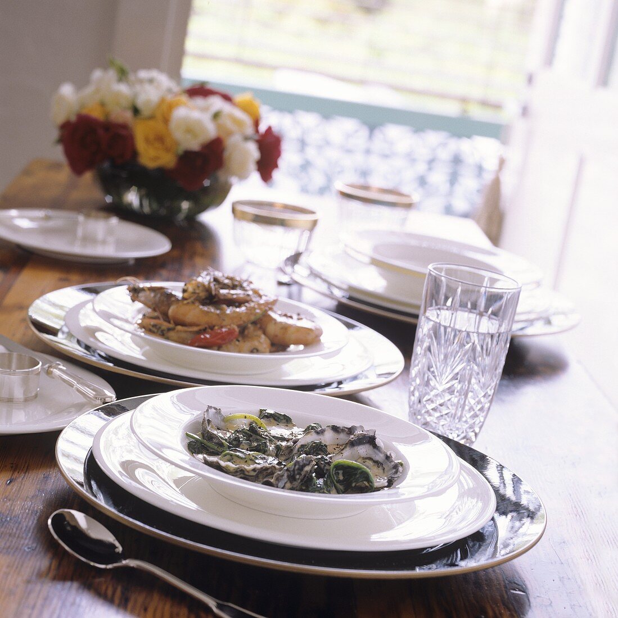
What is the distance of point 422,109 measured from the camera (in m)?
4.96

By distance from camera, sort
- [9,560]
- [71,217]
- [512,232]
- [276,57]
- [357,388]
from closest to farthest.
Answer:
[9,560] → [357,388] → [71,217] → [512,232] → [276,57]

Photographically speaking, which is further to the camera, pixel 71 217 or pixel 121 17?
pixel 121 17

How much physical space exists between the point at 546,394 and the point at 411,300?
265 mm

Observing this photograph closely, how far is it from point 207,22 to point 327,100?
1.10 m

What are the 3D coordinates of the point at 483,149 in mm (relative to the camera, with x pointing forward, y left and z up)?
(4934, -1123, 1030)

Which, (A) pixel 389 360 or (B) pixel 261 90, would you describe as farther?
(B) pixel 261 90

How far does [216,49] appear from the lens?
516 cm

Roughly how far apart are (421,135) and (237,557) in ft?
15.4

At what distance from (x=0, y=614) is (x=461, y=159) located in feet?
15.6

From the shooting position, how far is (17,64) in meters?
3.30

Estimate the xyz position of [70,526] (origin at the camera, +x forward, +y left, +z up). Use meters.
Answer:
(0.54, 0.17, -0.15)

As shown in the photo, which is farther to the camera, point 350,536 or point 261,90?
point 261,90

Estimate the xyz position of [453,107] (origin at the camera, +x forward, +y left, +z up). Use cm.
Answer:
(528, -100, 139)

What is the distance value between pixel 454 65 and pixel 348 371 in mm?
4837

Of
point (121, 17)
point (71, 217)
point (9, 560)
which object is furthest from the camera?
point (121, 17)

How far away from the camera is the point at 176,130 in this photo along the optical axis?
62.9 inches

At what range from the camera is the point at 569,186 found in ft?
11.3

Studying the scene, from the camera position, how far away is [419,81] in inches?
208

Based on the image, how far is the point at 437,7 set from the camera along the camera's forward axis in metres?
5.25

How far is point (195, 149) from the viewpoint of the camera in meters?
1.62

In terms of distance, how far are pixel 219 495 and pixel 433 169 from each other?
4596 mm

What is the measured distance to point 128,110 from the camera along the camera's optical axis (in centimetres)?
171
